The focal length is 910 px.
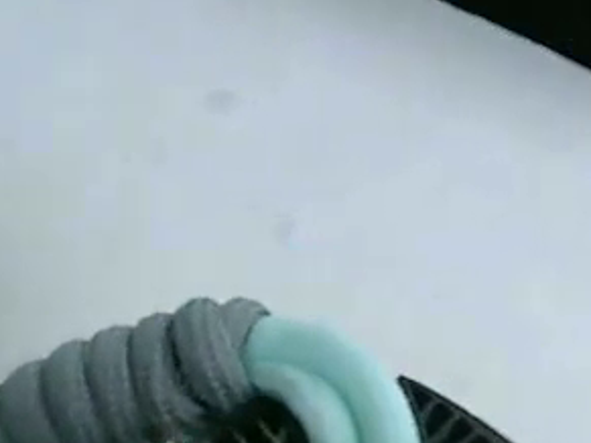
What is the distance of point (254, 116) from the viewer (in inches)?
16.52

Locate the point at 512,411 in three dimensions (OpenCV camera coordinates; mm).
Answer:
(88, 77, 362)

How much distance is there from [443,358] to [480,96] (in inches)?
5.59

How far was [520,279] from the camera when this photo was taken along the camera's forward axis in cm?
39.4

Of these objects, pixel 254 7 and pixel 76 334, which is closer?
pixel 76 334

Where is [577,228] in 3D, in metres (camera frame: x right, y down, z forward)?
(0.130, 0.003, 0.412)

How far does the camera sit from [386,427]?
0.391 feet

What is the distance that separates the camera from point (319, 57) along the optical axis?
1.451 ft

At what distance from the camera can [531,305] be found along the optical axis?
388 millimetres

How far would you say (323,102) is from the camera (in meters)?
0.429

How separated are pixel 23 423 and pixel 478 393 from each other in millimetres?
255

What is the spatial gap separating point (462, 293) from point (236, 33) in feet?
0.541

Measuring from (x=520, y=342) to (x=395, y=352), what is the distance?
0.183 ft

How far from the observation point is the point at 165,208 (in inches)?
15.35

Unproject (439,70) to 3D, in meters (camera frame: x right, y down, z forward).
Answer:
(0.071, -0.075, 0.449)

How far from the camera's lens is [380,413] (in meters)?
0.120

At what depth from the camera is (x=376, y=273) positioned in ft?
1.270

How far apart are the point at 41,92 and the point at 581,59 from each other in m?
0.405

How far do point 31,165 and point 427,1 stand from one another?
0.213 metres
